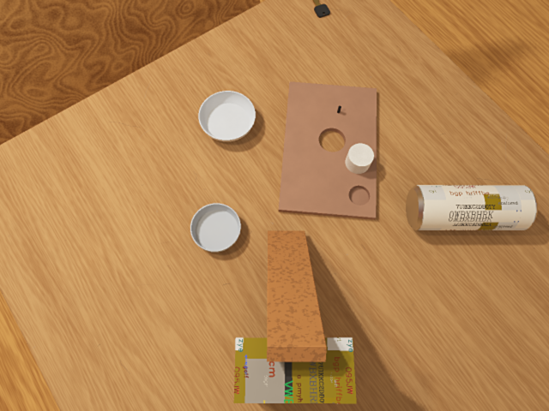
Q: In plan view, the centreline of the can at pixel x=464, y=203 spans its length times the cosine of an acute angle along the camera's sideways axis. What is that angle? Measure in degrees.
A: 0 deg
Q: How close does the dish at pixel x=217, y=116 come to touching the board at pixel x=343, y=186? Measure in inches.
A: 1.6 inches
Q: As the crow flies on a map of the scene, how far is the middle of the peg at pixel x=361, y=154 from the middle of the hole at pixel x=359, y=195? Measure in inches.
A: 1.7 inches
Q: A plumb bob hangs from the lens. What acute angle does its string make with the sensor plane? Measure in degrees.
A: 70 deg
